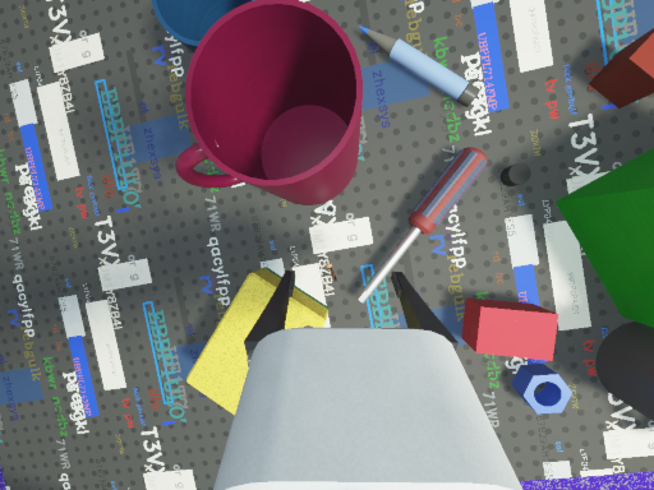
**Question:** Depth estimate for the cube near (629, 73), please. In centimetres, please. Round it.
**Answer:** 19 cm

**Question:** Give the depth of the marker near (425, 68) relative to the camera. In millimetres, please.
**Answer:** 209 mm

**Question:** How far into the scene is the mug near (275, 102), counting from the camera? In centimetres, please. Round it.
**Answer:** 21 cm

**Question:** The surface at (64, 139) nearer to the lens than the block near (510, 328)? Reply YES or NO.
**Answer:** NO

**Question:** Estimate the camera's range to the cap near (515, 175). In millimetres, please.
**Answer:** 209 mm

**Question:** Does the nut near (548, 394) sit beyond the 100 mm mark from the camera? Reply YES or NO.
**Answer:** YES

